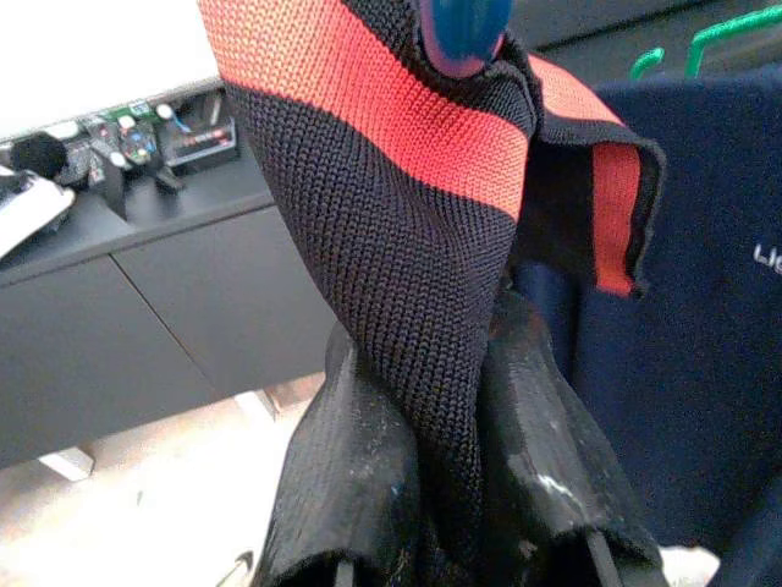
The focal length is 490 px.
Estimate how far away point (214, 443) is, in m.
1.016
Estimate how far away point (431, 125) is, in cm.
6.8
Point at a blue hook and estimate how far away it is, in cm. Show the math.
Position in the image: (462, 31)
Edges: (423, 39), (501, 39)
Size in pixels = 501 - 423 = 78 px
Physical size ≈ 1.0 cm
Depth = focal length * physical size / size in pixels = 490 * 1.0 / 78 = 6.3 cm
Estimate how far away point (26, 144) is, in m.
0.679
